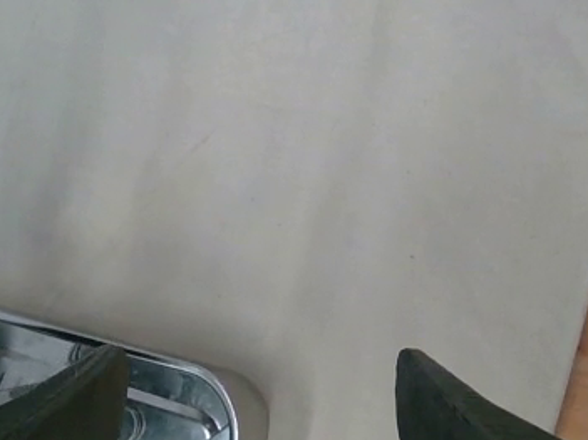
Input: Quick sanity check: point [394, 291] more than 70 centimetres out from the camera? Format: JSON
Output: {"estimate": false}
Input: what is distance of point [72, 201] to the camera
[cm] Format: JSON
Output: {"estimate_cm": 38.2}
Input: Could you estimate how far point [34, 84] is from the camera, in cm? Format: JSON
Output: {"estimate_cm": 40.7}
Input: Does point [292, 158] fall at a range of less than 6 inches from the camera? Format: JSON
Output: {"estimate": false}
